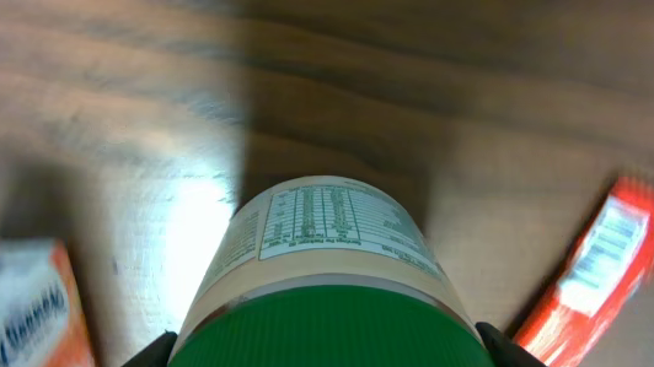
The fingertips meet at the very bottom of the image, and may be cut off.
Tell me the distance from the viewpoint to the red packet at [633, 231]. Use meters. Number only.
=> 0.124
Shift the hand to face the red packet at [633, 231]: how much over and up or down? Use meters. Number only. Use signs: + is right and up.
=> [0.098, 0.016]
